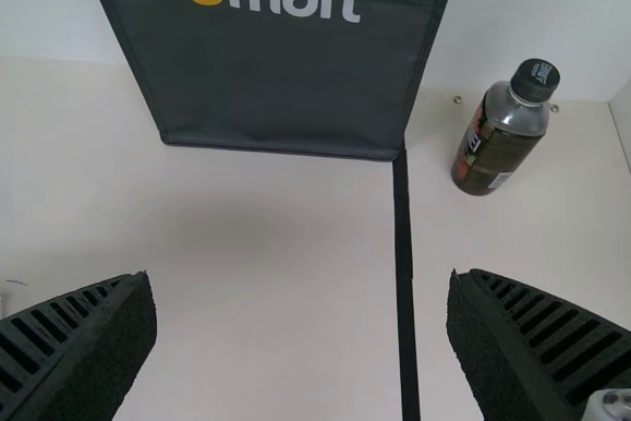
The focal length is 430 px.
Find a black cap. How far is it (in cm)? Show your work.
Position in the image: (535, 81)
Opposite edges: (524, 98), (547, 62)
Span in the image = sqrt((547 - 524)^2 + (98 - 62)^2) = 43 px
Real span ≈ 3.8 cm
Depth = focal length * real span / span in the image = 430 * 3.8 / 43 = 38.0 cm
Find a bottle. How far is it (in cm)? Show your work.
Position in the image: (509, 124)
Opposite edges: (474, 195), (541, 60)
Span in the image = sqrt((541 - 474)^2 + (195 - 60)^2) = 151 px
Real span ≈ 16.4 cm
Depth = focal length * real span / span in the image = 430 * 16.4 / 151 = 46.7 cm
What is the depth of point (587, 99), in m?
0.616
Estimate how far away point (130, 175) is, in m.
0.508
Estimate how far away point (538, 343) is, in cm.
8.4
